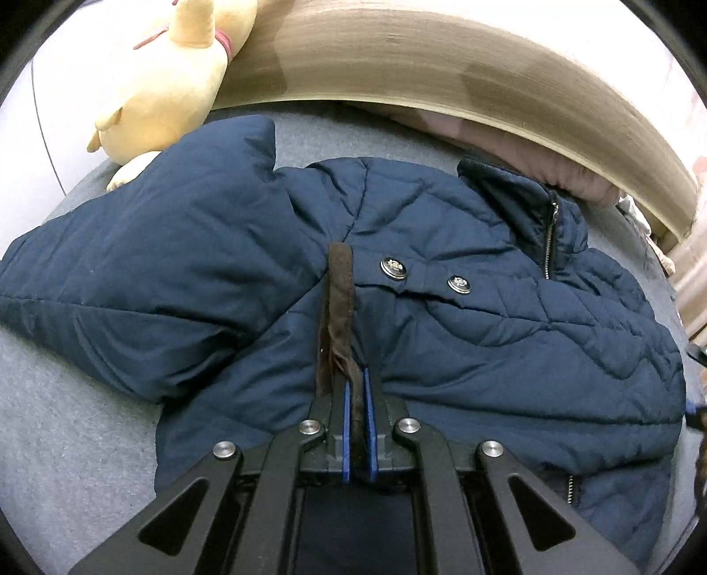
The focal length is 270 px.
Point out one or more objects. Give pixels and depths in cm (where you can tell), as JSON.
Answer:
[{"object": "grey bed", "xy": [66, 442]}, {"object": "pink pillow", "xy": [530, 155], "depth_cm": 33.2}, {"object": "navy quilted jacket", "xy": [486, 336], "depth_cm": 14.2}, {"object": "curved wooden headboard", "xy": [442, 58]}, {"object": "yellow plush toy", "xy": [172, 80]}]

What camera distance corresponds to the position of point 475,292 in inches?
6.08

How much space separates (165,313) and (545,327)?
0.22 meters

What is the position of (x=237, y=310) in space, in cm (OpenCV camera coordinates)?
(-4.9, 0.3, 10.9)

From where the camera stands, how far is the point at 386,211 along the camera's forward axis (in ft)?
0.57

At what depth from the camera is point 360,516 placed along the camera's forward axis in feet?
0.29

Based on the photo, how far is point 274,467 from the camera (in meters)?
0.06

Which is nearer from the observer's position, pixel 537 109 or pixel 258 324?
pixel 258 324

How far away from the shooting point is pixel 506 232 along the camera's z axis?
7.81 inches

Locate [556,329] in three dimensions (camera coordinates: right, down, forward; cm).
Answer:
(14.8, 1.9, 15.6)

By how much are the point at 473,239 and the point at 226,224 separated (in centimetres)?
16.4

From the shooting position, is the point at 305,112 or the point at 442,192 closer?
the point at 442,192

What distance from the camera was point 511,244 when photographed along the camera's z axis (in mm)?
193

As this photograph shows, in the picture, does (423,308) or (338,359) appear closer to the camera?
(338,359)

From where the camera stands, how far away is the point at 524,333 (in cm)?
14.8

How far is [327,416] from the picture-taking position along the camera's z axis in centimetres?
8.7

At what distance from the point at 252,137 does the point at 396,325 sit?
0.436 feet

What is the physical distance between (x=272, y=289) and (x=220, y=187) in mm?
54
